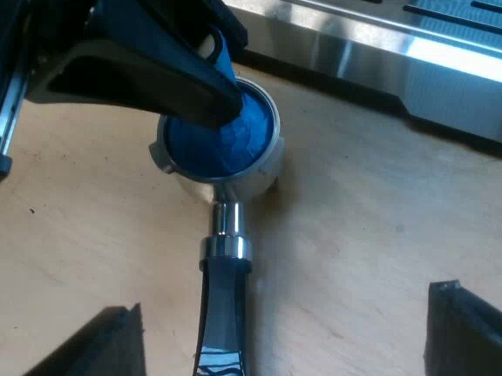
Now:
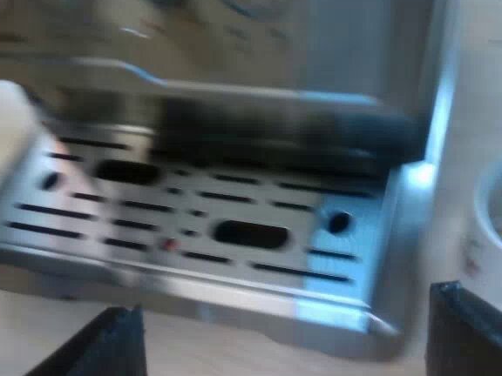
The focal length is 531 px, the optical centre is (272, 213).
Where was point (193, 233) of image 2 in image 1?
out of view
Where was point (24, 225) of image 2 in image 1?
out of view
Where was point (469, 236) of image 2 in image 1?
out of view
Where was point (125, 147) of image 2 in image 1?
out of view
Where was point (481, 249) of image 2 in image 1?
out of view
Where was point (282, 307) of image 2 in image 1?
[435, 54]
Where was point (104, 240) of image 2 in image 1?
out of view
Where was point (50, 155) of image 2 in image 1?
out of view
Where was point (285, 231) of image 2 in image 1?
out of view
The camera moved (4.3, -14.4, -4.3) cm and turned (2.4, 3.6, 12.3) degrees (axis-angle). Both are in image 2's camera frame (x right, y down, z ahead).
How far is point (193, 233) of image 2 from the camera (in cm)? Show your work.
Same point in image 1: out of view, so can't triangulate
Depth by eye: about 36.8 cm
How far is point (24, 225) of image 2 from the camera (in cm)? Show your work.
Same point in image 1: out of view, so can't triangulate
Depth by eye: about 39.8 cm
